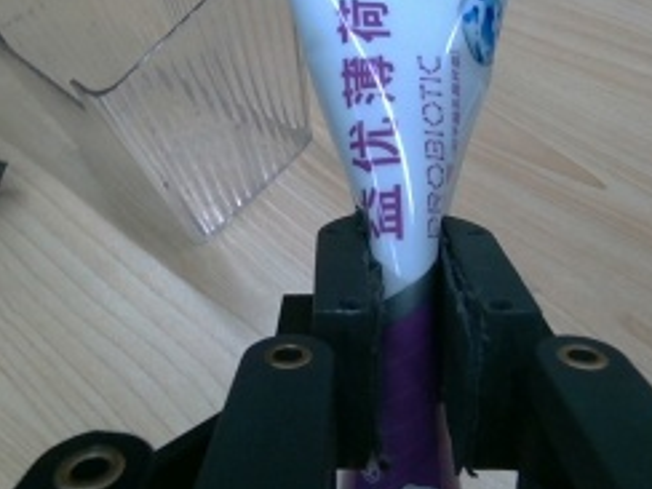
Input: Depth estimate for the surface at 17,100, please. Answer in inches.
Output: 13.0 inches
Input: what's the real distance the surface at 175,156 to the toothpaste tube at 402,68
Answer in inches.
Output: 5.8 inches
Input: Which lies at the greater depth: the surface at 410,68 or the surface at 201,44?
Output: The surface at 201,44
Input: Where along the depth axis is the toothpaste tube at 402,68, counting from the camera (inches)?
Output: 3.2 inches
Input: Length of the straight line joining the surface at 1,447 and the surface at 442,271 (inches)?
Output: 8.6 inches
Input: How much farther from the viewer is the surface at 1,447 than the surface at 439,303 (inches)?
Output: 5.7 inches
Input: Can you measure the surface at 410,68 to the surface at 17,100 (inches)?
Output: 12.4 inches
